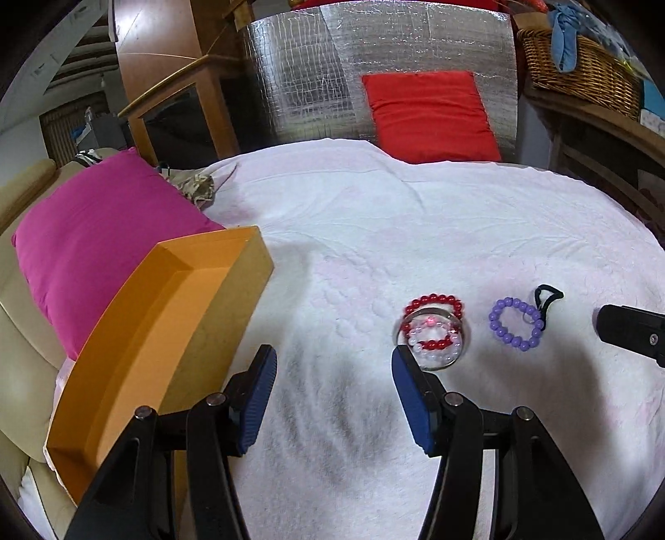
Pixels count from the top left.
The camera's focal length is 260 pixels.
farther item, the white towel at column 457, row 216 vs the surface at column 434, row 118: The surface at column 434, row 118
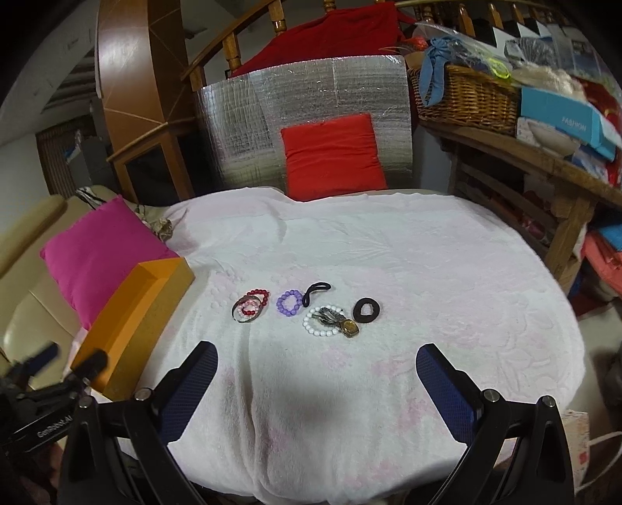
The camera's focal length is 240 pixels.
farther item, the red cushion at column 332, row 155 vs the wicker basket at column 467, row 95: The red cushion
